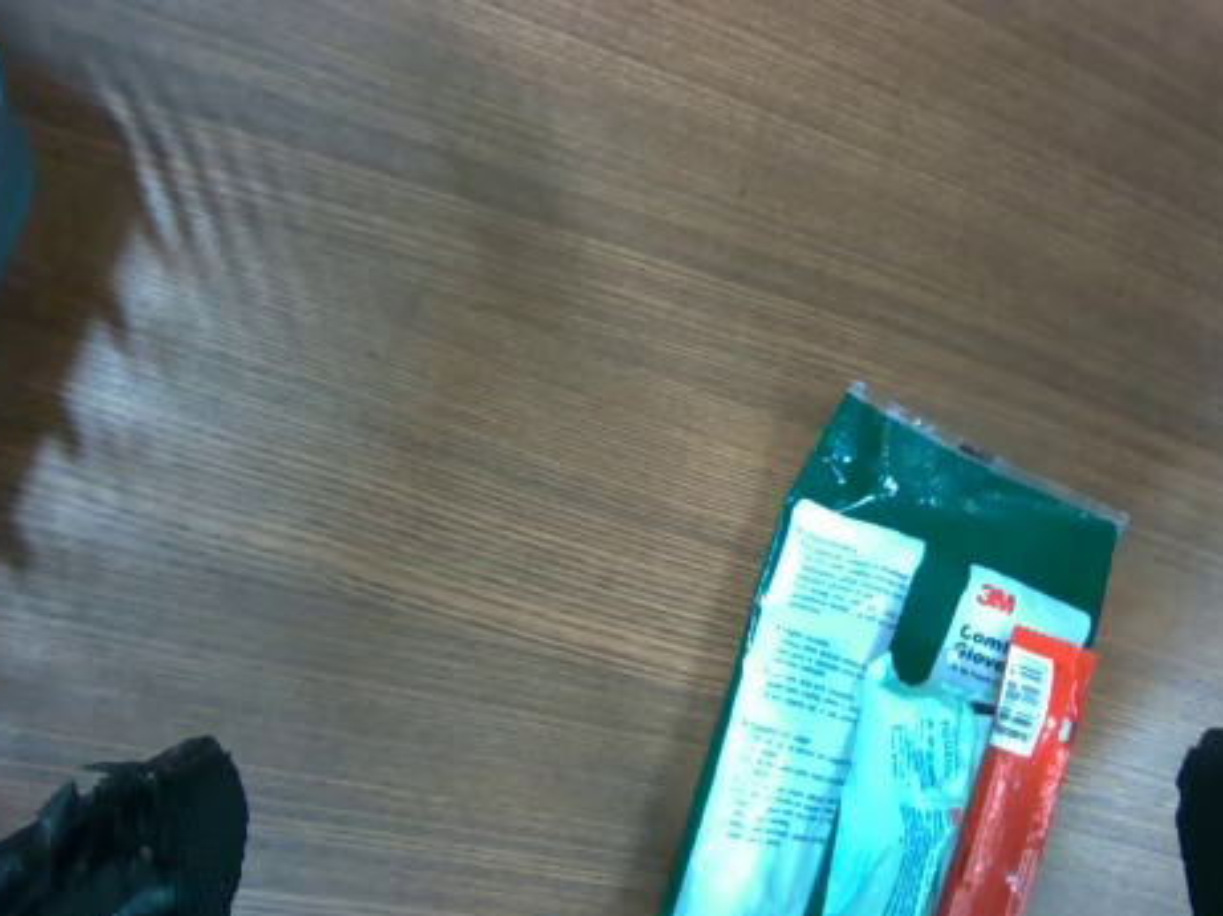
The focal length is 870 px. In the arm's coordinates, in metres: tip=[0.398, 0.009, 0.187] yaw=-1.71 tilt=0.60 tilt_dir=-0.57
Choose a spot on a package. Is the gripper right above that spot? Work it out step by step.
Package: at (916, 734)
Spot straight below the gripper: (565, 626)
Offset right in the picture ≈ 0.113 m
Offset up in the picture ≈ -0.034 m
Picture right, in the arm's axes = (cos(yaw), sin(yaw)) = (cos(-1.71), sin(-1.71)) = (-0.139, -0.990)
Picture up, in the arm's axes = (-sin(yaw), cos(yaw)) = (0.990, -0.139)
Move = offset right * picture right + offset up * picture up = 0.113 * (-0.139, -0.990) + (-0.034) * (0.990, -0.139) = (-0.049, -0.107) m
Goal = tip + move = (0.398, 0.009) + (-0.049, -0.107) = (0.349, -0.098) m
Length of the move = sqrt((-0.049)^2 + (-0.107)^2) = 0.118 m
Lined up (within 0.02 m)? 0.118 >= 0.02, so no
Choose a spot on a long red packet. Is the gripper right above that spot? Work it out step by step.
Long red packet: at (1051, 667)
Spot straight below the gripper: (565, 626)
Offset right in the picture ≈ 0.179 m
Offset up in the picture ≈ -0.017 m
Picture right, in the arm's axes = (cos(yaw), sin(yaw)) = (cos(-1.71), sin(-1.71)) = (-0.139, -0.990)
Picture up, in the arm's axes = (-sin(yaw), cos(yaw)) = (0.990, -0.139)
Move = offset right * picture right + offset up * picture up = 0.179 * (-0.139, -0.990) + (-0.017) * (0.990, -0.139) = (-0.042, -0.175) m
Goal = tip + move = (0.398, 0.009) + (-0.042, -0.175) = (0.356, -0.166) m
Length of the move = sqrt((-0.042)^2 + (-0.175)^2) = 0.180 m
Lined up (within 0.02 m)? 0.180 >= 0.02, so no
